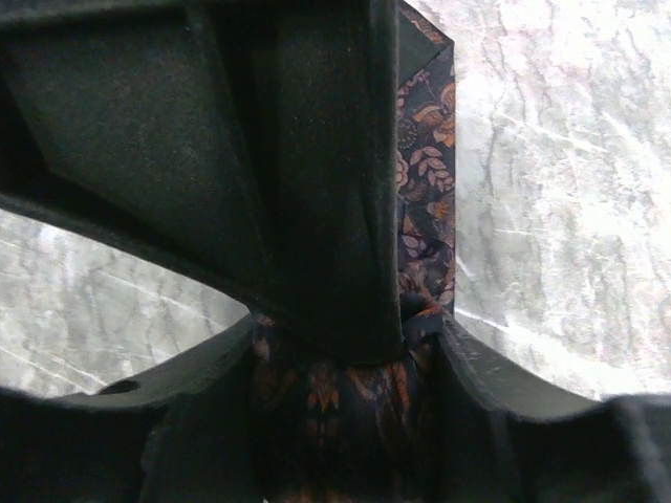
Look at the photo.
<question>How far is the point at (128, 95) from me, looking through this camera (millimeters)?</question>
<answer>66 mm.</answer>
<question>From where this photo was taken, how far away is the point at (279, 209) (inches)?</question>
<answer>3.1 in.</answer>
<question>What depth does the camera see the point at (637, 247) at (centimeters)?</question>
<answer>15.6 cm.</answer>
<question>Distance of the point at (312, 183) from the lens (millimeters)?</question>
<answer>75 mm.</answer>
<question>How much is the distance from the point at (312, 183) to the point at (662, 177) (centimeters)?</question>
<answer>15.3 cm.</answer>
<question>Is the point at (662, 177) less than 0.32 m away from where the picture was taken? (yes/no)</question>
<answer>Yes.</answer>
